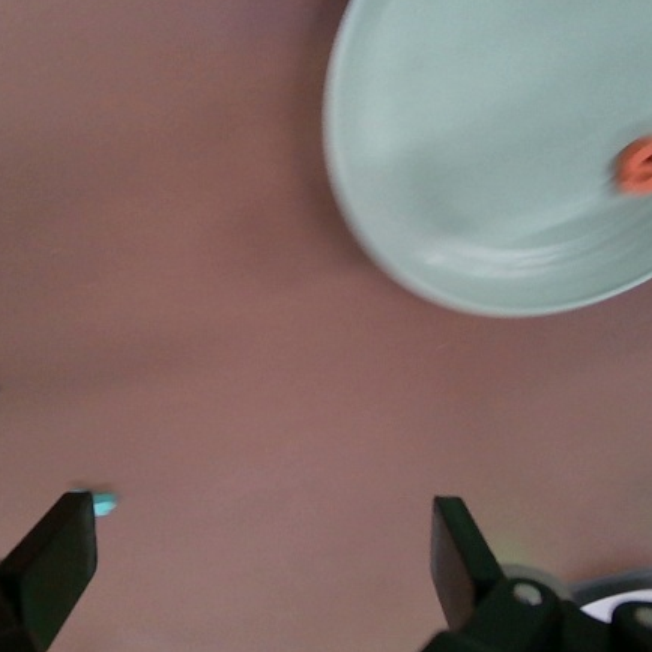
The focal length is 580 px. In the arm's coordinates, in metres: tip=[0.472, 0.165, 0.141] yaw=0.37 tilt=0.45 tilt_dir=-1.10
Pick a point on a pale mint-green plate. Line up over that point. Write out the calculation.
Pale mint-green plate: pixel (502, 62)
Spot straight below the gripper: (267, 258)
Offset right in the image: about 0.100 m
Offset up in the image: about 0.092 m
Image right, in the arm's axes = (cos(yaw), sin(yaw)) = (cos(0.37), sin(0.37)) = (0.932, 0.362)
Image up, in the arm's axes = (-sin(yaw), cos(yaw)) = (-0.362, 0.932)
Move = offset right * image right + offset up * image up = 0.100 * (0.932, 0.362) + 0.092 * (-0.362, 0.932) = (0.060, 0.122) m
Target = tip + move = (0.472, 0.165) + (0.060, 0.122) = (0.532, 0.287) m
Distance to move = sqrt(0.060^2 + 0.122^2) = 0.136 m
Lined up before moving (within 0.02 m)? 0.136 >= 0.02, so no
